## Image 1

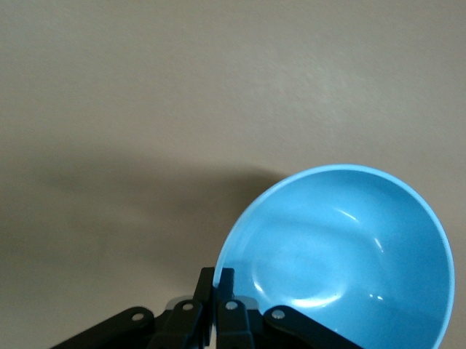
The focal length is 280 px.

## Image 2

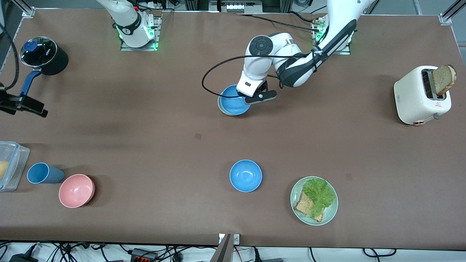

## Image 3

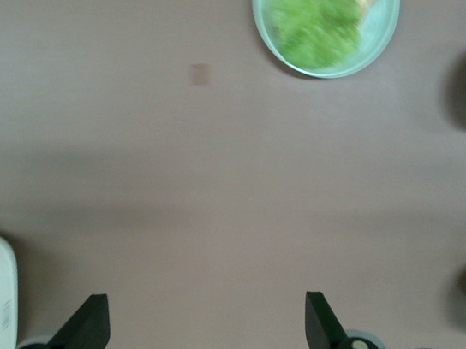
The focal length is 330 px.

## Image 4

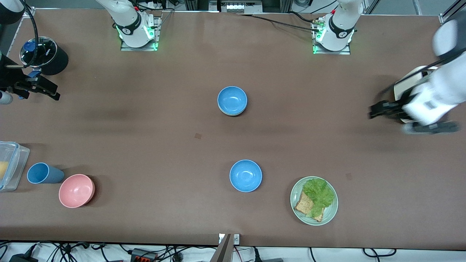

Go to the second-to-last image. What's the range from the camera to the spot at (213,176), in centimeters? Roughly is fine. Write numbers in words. fifty-one centimetres
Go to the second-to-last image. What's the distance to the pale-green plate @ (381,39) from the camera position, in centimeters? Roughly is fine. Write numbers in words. forty-seven centimetres
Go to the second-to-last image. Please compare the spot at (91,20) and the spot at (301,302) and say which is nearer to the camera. the spot at (91,20)
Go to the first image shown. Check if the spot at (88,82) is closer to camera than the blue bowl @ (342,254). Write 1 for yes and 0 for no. 0
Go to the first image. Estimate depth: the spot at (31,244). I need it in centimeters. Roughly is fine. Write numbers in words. twenty-seven centimetres
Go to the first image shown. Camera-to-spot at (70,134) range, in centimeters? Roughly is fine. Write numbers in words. twenty-five centimetres
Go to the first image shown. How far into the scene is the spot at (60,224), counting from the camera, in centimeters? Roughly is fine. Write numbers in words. twenty-six centimetres
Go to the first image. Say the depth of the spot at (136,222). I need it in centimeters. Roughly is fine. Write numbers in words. twenty-six centimetres
